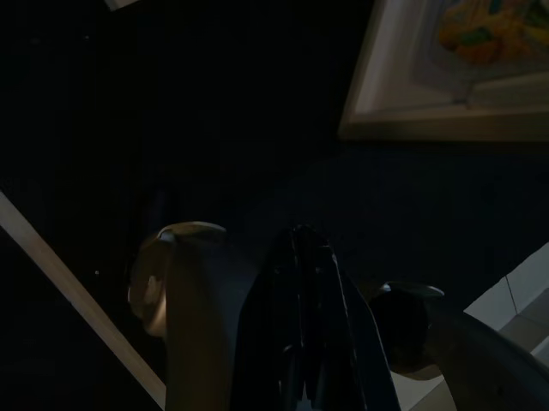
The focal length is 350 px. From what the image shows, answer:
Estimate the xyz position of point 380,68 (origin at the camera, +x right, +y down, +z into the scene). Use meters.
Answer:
(0.160, -0.218, 0.556)

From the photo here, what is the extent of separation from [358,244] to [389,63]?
0.368 m

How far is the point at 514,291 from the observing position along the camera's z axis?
945mm

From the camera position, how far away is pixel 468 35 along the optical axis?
30.8cm

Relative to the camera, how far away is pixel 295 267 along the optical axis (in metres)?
0.082

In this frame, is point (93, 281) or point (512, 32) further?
point (93, 281)

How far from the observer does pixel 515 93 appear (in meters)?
0.305

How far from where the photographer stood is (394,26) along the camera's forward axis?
0.558 meters

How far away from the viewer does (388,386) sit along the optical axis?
0.060 meters

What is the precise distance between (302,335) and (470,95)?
0.368 m

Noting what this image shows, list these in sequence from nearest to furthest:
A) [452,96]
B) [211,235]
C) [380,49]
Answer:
1. [211,235]
2. [452,96]
3. [380,49]

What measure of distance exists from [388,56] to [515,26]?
0.296 meters

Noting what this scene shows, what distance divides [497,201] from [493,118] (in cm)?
65.4

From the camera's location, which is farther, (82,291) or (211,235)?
(82,291)

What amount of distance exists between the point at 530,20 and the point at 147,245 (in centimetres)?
35.3

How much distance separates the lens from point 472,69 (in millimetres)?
336

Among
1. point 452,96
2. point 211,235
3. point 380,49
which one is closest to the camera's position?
point 211,235

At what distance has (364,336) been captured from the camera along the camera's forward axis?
0.067 m

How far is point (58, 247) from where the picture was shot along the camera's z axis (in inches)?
21.64

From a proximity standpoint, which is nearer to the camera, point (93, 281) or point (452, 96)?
point (452, 96)

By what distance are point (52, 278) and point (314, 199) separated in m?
0.475

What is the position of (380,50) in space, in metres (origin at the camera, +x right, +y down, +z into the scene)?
(0.163, -0.253, 0.567)

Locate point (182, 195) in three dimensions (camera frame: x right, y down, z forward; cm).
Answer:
(-17.2, -1.4, 60.1)
